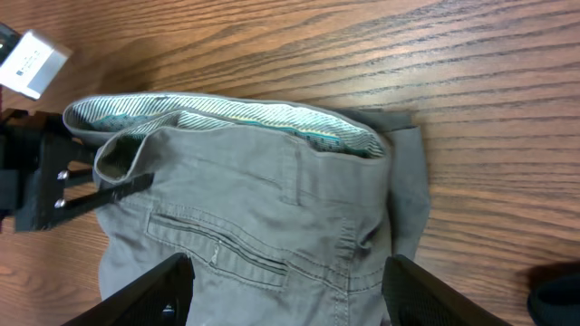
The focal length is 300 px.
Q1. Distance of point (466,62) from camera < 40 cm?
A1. yep

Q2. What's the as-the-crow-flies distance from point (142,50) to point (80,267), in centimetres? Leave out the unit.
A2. 27.4

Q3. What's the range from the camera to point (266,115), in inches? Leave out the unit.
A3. 8.8

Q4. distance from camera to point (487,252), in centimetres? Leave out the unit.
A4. 19.4

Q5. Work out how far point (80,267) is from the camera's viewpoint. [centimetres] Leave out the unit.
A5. 35.4

